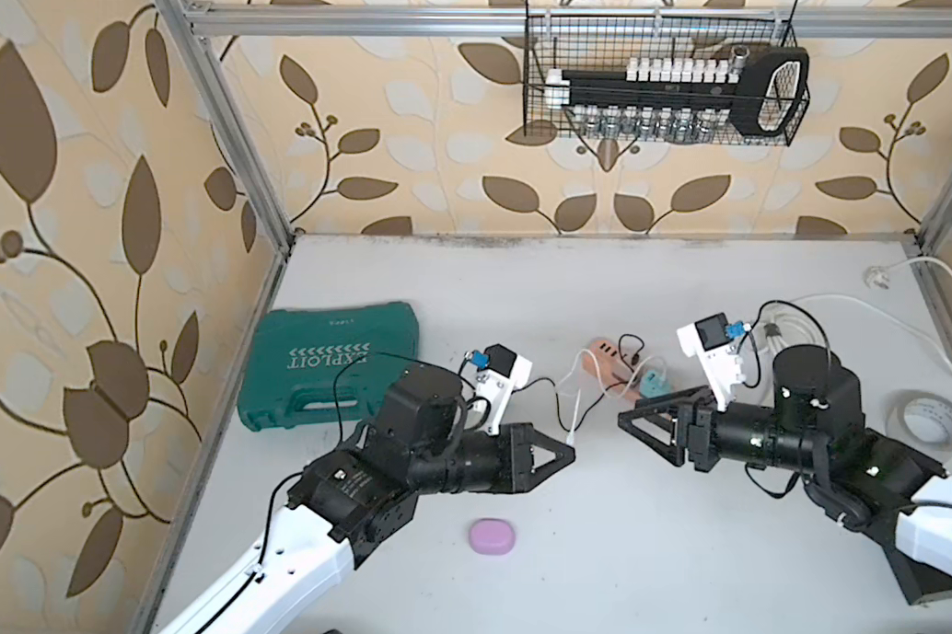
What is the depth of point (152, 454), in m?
0.886
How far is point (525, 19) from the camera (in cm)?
91.2
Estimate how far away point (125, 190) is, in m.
0.846
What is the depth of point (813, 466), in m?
0.586
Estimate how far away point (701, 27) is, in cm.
92.2
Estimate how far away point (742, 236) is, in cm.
124.9
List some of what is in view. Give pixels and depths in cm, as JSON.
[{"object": "black white socket set", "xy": [758, 90], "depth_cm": 83.9}, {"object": "white tape roll", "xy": [922, 419], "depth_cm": 97.8}, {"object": "purple earbuds case", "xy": [491, 537], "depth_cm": 87.2}]
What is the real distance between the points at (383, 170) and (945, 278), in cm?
99.7
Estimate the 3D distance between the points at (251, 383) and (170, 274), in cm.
18.6
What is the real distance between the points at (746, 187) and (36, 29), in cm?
99.1
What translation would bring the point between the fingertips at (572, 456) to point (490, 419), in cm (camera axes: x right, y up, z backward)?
-8.1, 5.0, 5.8
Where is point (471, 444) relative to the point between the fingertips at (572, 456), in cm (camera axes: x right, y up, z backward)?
-9.6, 3.0, 8.5
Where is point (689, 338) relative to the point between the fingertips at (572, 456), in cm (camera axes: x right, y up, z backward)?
11.4, 13.0, 5.9
